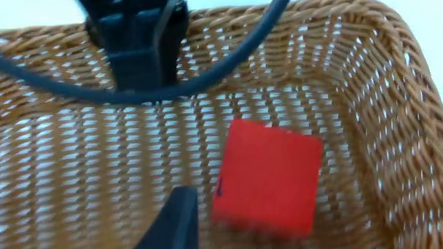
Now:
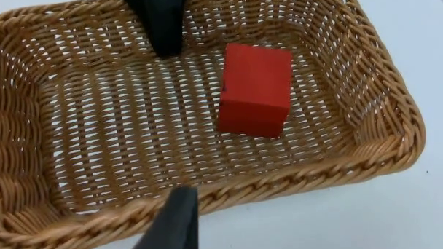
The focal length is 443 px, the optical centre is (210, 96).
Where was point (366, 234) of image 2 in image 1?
out of view
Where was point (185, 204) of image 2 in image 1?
on the gripper
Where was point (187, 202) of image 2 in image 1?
on the gripper
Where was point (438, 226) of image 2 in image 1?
out of view
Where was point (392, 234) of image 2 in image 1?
out of view
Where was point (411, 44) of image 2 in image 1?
out of view
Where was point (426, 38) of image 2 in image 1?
out of view
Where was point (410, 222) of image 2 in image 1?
out of view
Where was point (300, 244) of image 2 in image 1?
out of view
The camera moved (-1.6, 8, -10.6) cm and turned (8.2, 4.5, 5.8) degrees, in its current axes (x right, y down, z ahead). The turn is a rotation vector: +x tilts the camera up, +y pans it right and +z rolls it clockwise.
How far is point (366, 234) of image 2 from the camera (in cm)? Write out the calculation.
Same point in image 1: out of view, so can't triangulate
Depth by eye ≈ 50.7 cm
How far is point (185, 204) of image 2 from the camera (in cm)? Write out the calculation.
Same point in image 1: it moves with the camera, so can't triangulate
Depth by eye ≈ 10.3 cm
